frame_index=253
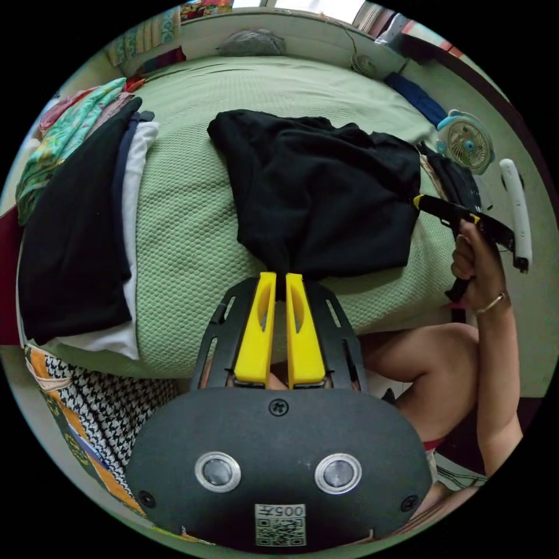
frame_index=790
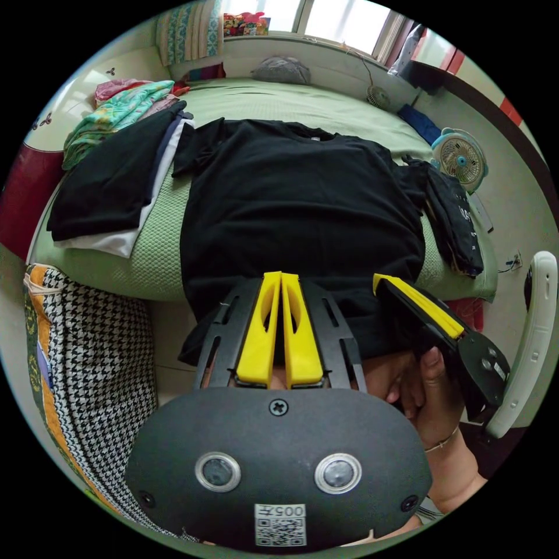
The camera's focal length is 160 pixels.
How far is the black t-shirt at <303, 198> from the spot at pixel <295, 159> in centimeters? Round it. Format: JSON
{"estimate_cm": 11}
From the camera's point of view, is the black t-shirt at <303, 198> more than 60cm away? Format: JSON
{"estimate": false}
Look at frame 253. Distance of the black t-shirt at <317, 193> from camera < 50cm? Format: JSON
{"estimate": true}
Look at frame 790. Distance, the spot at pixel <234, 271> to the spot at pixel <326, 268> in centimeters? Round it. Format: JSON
{"estimate_cm": 14}
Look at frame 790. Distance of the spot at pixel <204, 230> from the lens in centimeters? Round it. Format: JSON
{"estimate_cm": 24}
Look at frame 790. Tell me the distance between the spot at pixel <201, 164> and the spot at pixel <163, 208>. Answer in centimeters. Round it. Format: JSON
{"estimate_cm": 11}
